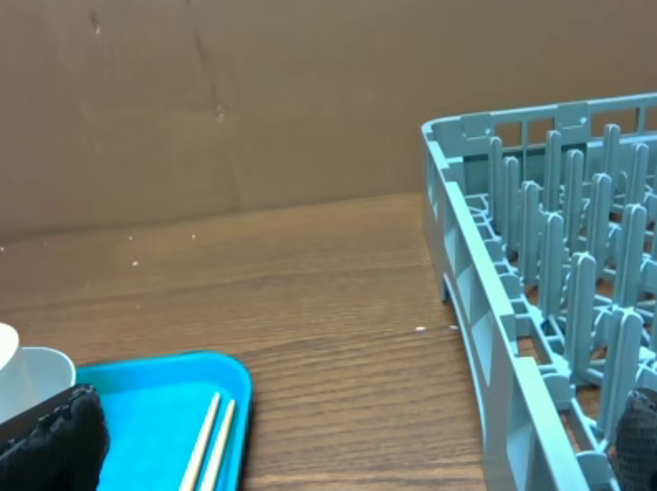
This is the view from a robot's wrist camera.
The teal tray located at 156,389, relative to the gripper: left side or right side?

left

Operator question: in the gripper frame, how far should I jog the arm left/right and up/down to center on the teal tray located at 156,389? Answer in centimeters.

left by 14.4, down by 19.4

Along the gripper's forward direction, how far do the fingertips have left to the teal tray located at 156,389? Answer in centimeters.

22.0

